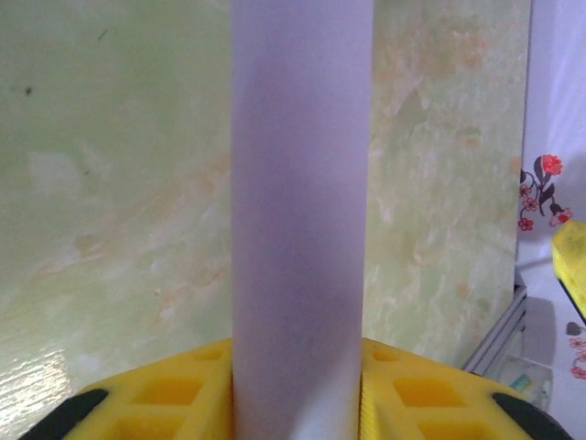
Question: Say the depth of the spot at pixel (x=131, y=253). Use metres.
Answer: 0.134 metres

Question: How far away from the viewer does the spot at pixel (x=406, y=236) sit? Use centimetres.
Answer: 27.9 centimetres

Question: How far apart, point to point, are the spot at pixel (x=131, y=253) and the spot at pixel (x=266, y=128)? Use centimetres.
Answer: 9.6 centimetres

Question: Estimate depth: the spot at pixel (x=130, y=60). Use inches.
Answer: 4.9 inches

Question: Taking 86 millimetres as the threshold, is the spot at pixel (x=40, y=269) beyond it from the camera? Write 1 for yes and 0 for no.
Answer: 1

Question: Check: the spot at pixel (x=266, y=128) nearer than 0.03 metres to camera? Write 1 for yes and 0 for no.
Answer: 0

